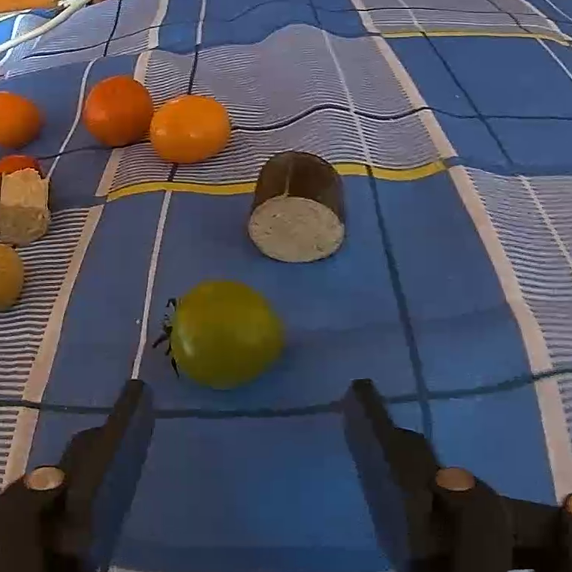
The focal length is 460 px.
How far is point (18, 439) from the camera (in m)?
0.14
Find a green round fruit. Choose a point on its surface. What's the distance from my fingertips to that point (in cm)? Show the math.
Where the fingertips would meet: pixel (249, 393), depth ≈ 12.9 cm
Green round fruit: pixel (226, 332), depth ≈ 13.1 cm
Forward = object depth - fingertip depth = 13.1 - 12.9 = 0.2 cm
Right of the fingertips ≈ -0.7 cm
Down from the fingertips ≈ -1.8 cm
Distance = √(forward² + right² + down²) = √(0.2² + (-0.7)² + (-1.8)²) = 1.9 cm
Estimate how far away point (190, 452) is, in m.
0.13
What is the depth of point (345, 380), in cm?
13.9
